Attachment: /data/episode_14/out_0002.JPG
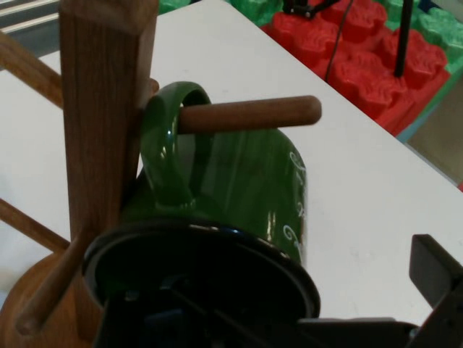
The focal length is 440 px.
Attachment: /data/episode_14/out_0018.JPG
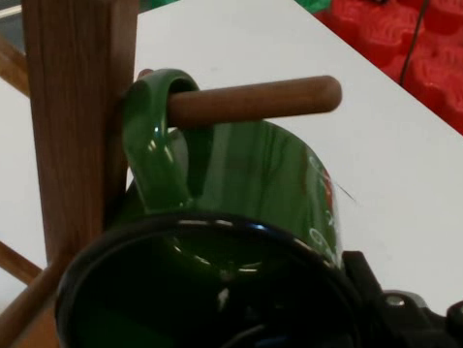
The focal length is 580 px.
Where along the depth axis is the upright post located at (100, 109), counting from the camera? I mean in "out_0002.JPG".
137 mm.

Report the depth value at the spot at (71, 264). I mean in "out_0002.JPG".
177 mm.

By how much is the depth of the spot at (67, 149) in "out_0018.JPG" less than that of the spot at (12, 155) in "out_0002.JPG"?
286 mm.

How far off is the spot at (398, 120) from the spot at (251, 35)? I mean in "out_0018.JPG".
186 mm.

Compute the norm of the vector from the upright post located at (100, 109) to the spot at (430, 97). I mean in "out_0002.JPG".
928 mm.

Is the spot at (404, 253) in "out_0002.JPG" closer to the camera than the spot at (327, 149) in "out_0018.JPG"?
Yep.

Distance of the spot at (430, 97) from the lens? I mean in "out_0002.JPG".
931 mm.

